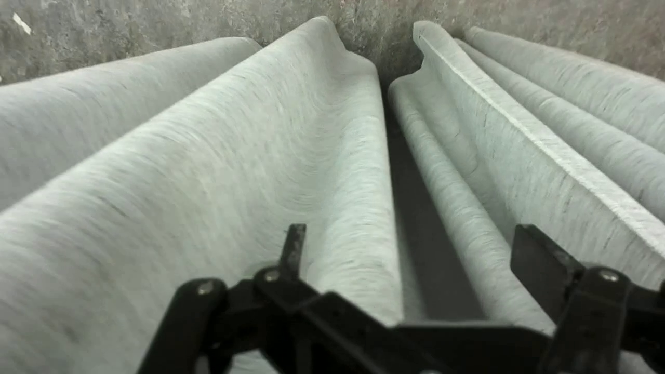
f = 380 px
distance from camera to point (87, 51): 59.3 inches
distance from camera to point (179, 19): 55.7 inches
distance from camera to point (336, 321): 3.5 inches
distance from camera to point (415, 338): 3.7 inches
